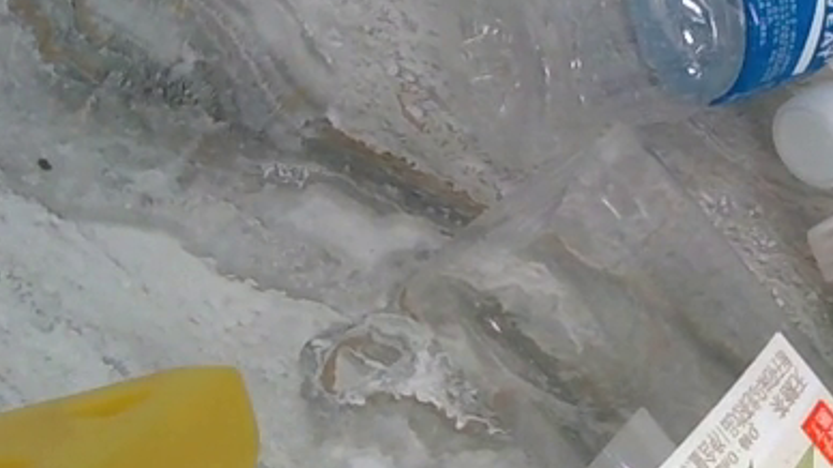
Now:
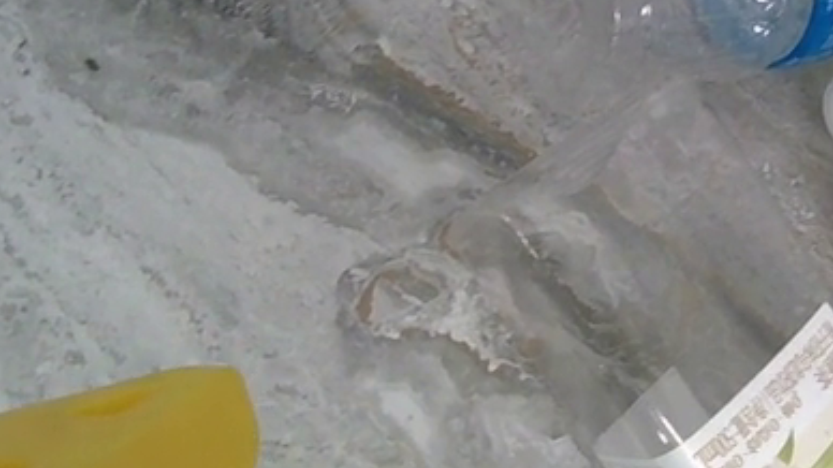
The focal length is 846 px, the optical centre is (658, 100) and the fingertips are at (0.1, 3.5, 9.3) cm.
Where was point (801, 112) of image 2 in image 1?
[755, 143]
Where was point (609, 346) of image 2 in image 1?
[575, 393]
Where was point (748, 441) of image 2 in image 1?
out of view
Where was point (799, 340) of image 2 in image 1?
[753, 371]
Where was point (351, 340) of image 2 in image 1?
[316, 410]
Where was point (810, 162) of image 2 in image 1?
[768, 191]
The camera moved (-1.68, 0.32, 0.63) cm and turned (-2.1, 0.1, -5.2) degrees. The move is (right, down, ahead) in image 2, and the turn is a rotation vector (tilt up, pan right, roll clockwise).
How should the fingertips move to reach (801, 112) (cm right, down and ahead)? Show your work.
In image 1: (755, 143)
Lens distortion: small
With the camera's turn undone = (755, 143) rotated by (2.1, -0.1, 5.2) degrees = (750, 121)
Disparity in x = 750 - 801 = -51 px
Pixels from centre = 750 - 658 = 92 px
Depth = (focal length * move right - pixels from centre * move ahead) / disparity = (846 * (-1.68) - 92 * 0.63) / (-51) = (-1421.28 - 57.96) / (-51) = -1479.24 / (-51) = 29.0 cm
Right of the camera = (x - centre x) * depth / focal length = (801 - 658) * 29.0 / 846 = 4.9 cm
Down from the camera = (y - centre y) * depth / focal length = (112 - 100) * 29.0 / 846 = 0.4 cm
Offset = (right, down, depth) - fingertips = (4.9, 0.4, 29.0) - (0.1, 3.5, 9.3) = (4.8, -3.1, 19.7) cm
Is that point where the fingertips would close? no
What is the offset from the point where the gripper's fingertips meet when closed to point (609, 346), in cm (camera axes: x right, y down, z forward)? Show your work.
In image 1: (575, 393)
Lens distortion: small
With the camera's turn undone = (575, 393) rotated by (2.1, -0.1, 5.2) degrees = (550, 350)
Disparity in x = 550 - 609 = -59 px
Pixels from centre = 550 - 658 = -108 px
Depth = (focal length * move right - pixels from centre * move ahead) / disparity = (846 * (-1.68) - (-108) * 0.63) / (-59) = (-1421.28 - (-68.04)) / (-59) = -1353.24 / (-59) = 22.9 cm
Right of the camera = (x - centre x) * depth / focal length = (609 - 658) * 22.9 / 846 = -1.3 cm
Down from the camera = (y - centre y) * depth / focal length = (346 - 100) * 22.9 / 846 = 6.7 cm
Offset = (right, down, depth) - fingertips = (-1.3, 6.7, 22.9) - (0.1, 3.5, 9.3) = (-1.4, 3.2, 13.6) cm
Is that point where the fingertips would close? no
